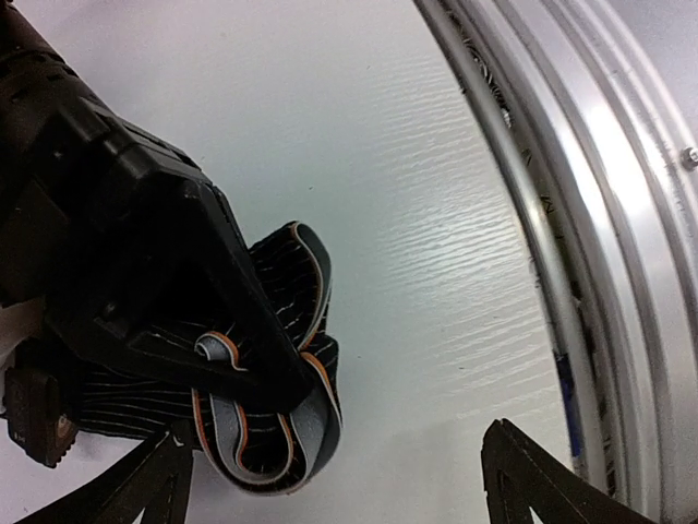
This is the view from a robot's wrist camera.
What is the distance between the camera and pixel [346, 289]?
151mm
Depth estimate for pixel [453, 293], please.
145mm
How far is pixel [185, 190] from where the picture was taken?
87mm
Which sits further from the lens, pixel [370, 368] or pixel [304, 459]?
pixel [370, 368]
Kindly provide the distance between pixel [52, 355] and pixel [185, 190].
101mm
